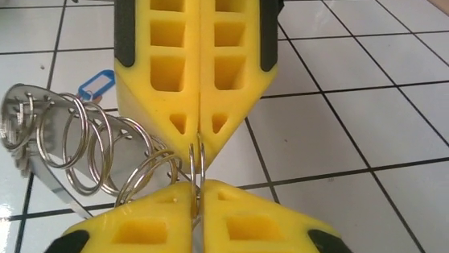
Give the along-axis distance from the fingertip plane to the blue-tagged key.
239mm

does the gripper need to shift right to line up with the blue-tagged key
(yes/no)
no

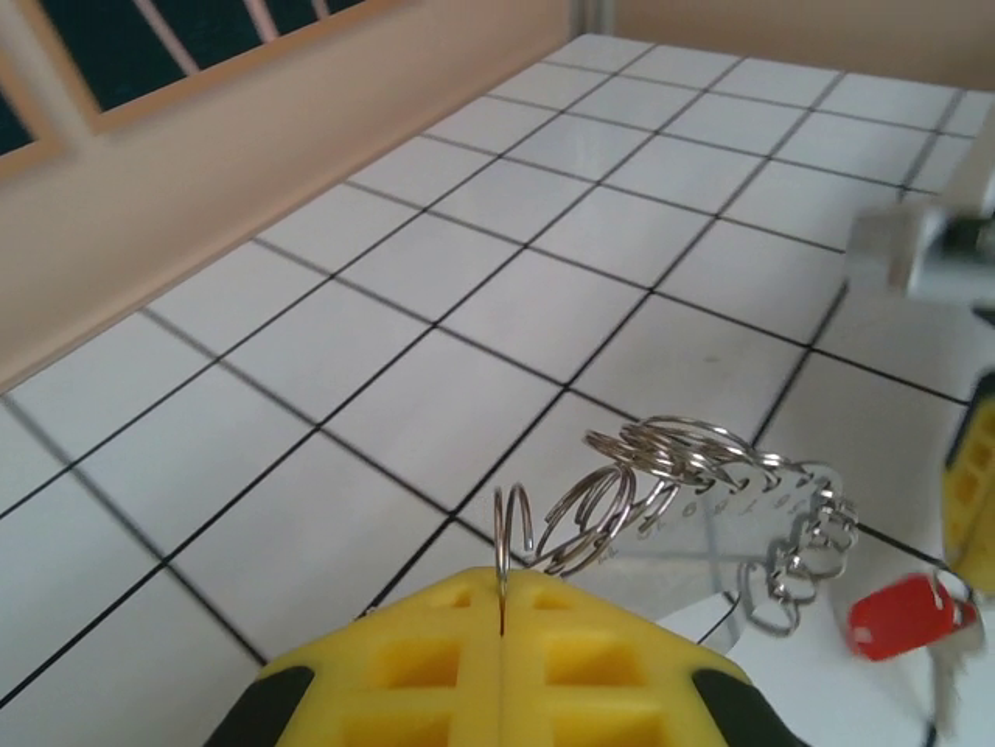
Give the along-axis distance from the fingertip plane to the metal key.
93mm

does the gripper need to shift right to line up with the metal key
(yes/no)
yes

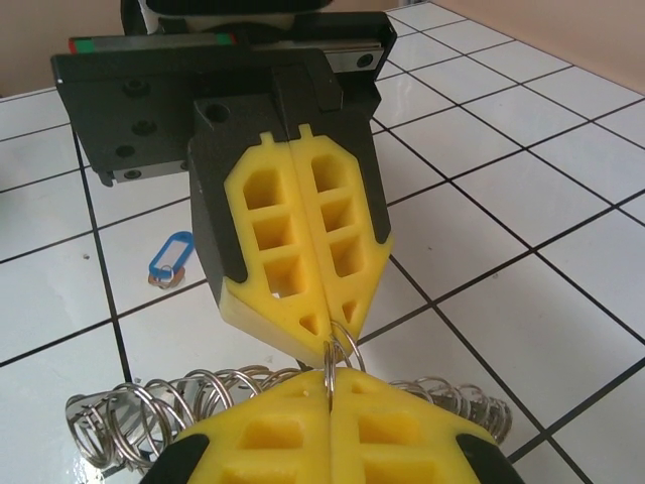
Give the along-axis distance from the fingertip plane to the blue-tagged key.
195mm

does the gripper need to shift right to line up with the blue-tagged key
(yes/no)
no

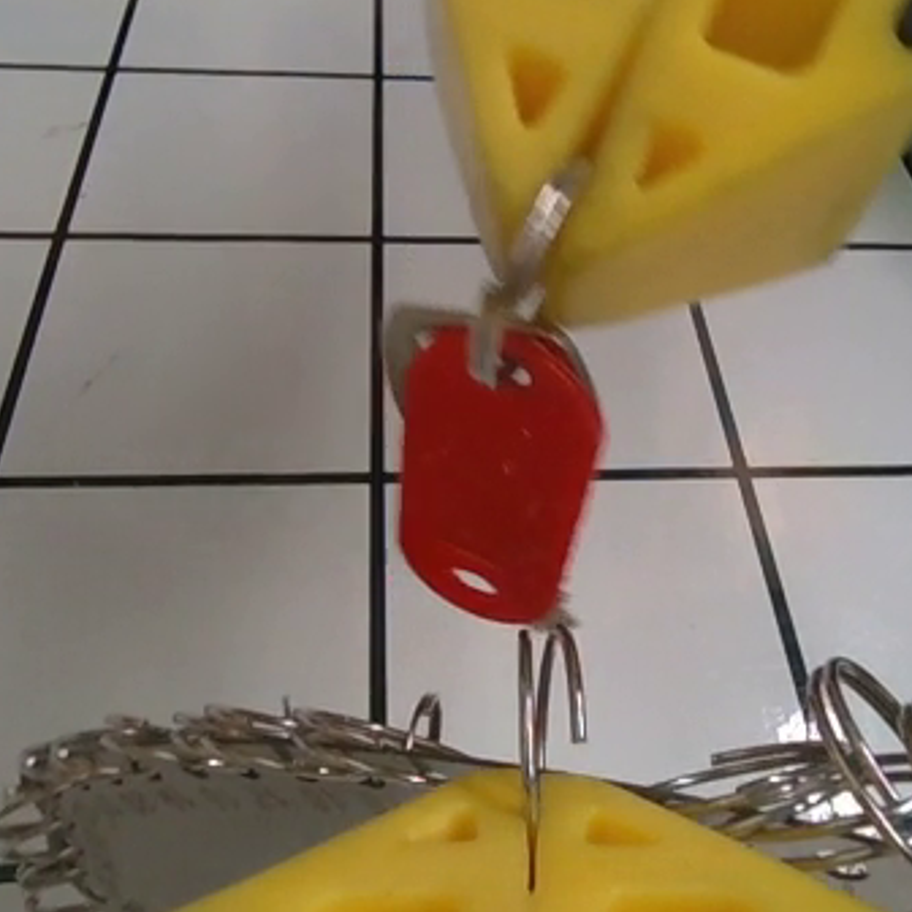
Give the along-axis distance from the fingertip plane to the red tag.
18mm

